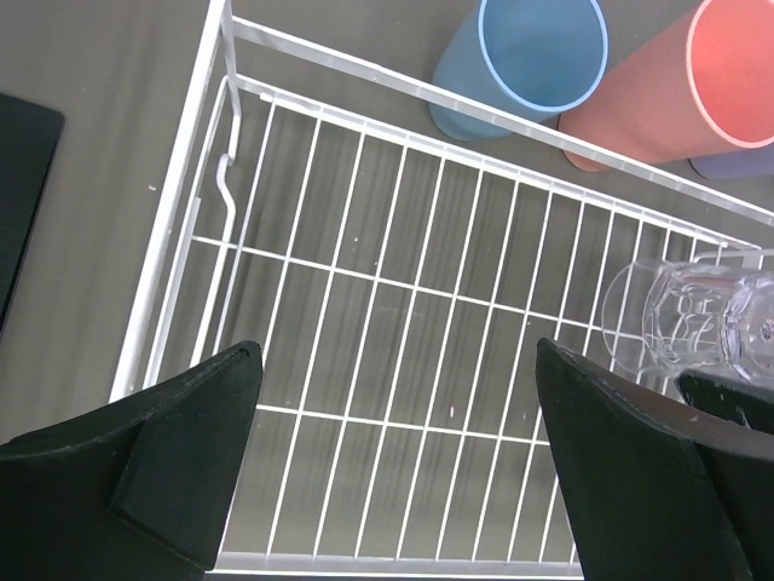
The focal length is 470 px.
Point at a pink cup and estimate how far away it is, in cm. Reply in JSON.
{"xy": [692, 96], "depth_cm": 24.7}
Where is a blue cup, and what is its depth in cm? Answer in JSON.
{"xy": [525, 57], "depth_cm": 30.5}
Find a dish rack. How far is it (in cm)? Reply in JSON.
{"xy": [399, 456], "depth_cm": 33.2}
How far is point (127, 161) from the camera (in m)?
0.28
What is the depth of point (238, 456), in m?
0.13
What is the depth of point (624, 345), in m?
0.35
